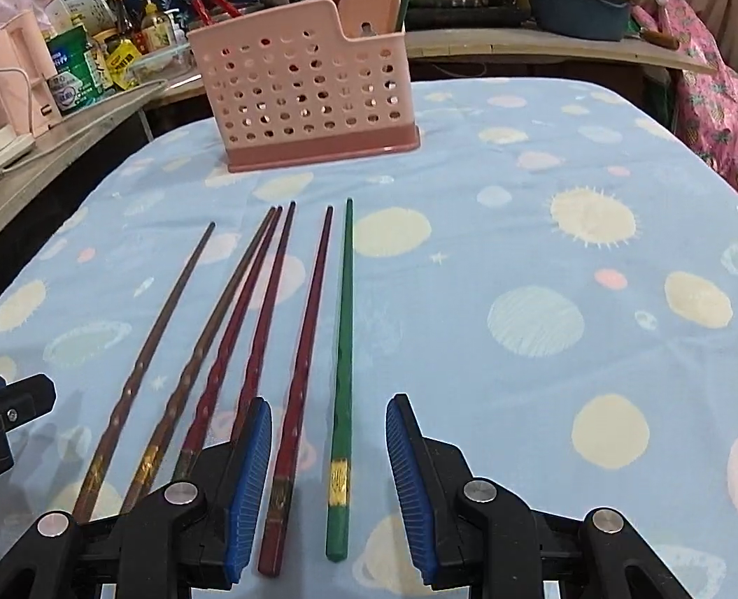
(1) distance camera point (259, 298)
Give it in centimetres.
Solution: 24.6 centimetres
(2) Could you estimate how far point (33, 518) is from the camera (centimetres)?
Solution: 14.5 centimetres
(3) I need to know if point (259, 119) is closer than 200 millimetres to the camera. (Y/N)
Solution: N
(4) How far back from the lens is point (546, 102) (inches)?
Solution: 17.3 inches
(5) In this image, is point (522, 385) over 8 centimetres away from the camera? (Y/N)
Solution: Y
